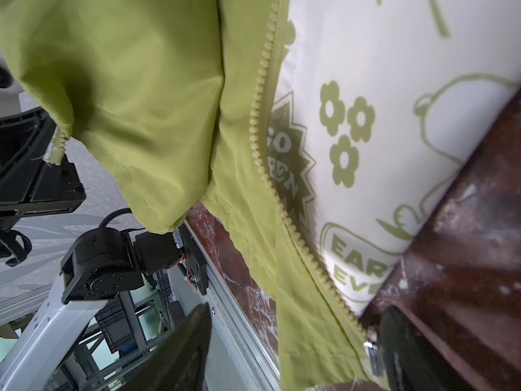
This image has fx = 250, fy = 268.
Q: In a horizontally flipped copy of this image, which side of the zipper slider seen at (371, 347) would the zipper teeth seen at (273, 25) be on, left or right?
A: right
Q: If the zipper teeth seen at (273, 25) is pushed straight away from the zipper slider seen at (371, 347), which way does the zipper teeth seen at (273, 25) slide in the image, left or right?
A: left
